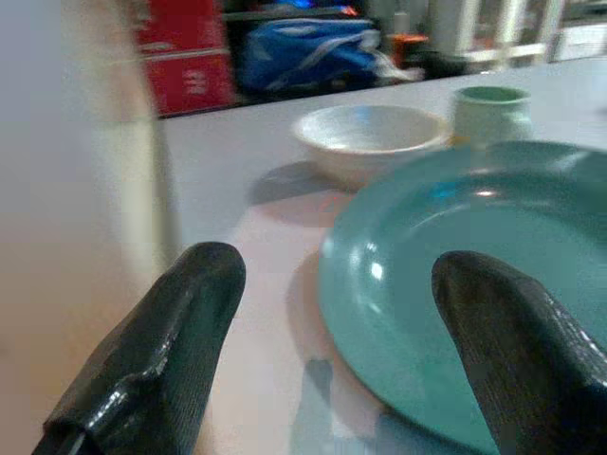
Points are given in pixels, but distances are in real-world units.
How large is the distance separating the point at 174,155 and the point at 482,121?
383mm

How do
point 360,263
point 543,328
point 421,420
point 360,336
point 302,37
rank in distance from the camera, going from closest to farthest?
point 543,328, point 421,420, point 360,336, point 360,263, point 302,37

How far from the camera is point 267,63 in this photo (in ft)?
2.650

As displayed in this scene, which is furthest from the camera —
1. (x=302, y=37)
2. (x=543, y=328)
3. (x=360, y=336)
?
(x=302, y=37)

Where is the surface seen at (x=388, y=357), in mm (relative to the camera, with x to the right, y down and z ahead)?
(45, 71, 212)

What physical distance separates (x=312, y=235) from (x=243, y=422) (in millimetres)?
167

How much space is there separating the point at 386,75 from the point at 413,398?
0.791 m

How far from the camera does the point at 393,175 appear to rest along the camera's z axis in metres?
0.316

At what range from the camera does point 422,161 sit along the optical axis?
31.9 centimetres

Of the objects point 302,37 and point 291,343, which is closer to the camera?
point 291,343

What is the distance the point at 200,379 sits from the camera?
75mm

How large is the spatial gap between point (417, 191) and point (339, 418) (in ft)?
0.588

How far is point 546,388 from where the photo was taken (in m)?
0.061

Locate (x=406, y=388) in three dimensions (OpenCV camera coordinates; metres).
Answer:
(0.050, 0.081, 0.194)

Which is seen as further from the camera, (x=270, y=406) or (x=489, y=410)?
(x=270, y=406)

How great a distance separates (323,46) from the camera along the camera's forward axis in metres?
0.790

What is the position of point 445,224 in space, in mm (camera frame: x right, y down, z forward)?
(105, -3, 293)

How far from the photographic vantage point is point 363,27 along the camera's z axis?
838 millimetres

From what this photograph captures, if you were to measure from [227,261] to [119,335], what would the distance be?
0.033 meters

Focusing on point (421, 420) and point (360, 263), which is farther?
point (360, 263)

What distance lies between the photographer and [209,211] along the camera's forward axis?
389 mm

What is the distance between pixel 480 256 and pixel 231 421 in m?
0.166

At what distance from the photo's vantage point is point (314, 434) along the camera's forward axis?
0.193 metres
